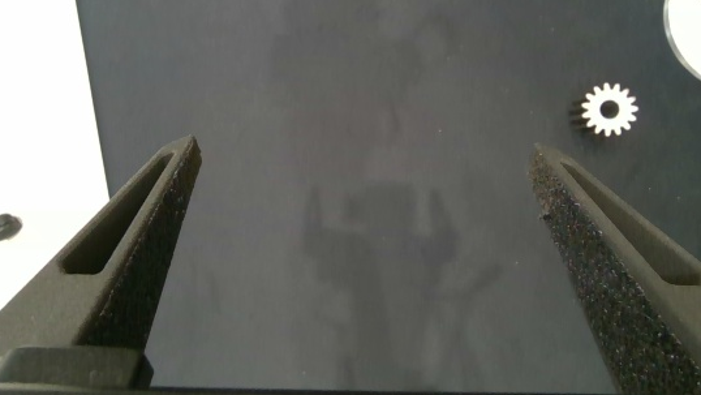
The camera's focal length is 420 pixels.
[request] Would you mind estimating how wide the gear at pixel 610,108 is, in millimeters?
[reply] Approx. 40 mm
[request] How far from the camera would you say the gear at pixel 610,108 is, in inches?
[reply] Approx. 13.6 in
